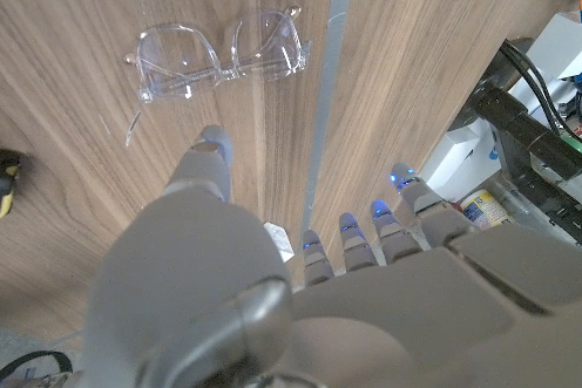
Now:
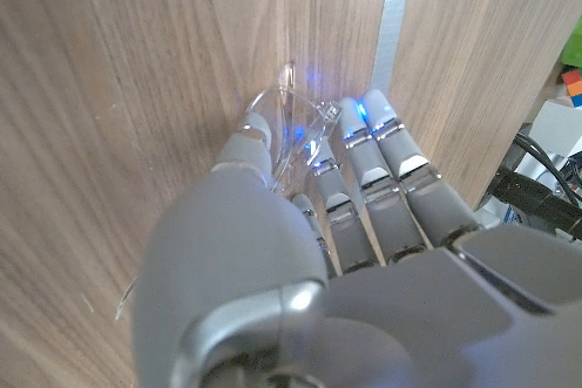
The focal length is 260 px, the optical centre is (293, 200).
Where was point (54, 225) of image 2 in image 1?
[76, 50]
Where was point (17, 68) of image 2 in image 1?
out of view
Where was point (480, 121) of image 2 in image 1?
[458, 19]
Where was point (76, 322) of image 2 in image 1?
[98, 140]
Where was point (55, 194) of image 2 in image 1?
[74, 21]
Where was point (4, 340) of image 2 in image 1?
[50, 140]
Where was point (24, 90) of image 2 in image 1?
out of view
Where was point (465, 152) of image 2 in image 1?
[440, 53]
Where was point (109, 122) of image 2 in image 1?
out of view
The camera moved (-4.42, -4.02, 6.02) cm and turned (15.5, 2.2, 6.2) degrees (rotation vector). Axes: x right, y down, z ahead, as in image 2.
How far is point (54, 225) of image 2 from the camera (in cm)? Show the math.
Same point in image 1: (76, 50)
Lens distortion: small, but non-square pixels can throw off triangulation
Depth by eye: about 13.3 cm
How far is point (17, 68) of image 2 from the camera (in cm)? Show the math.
Same point in image 1: out of view, so can't triangulate
Depth by eye: about 9.9 cm
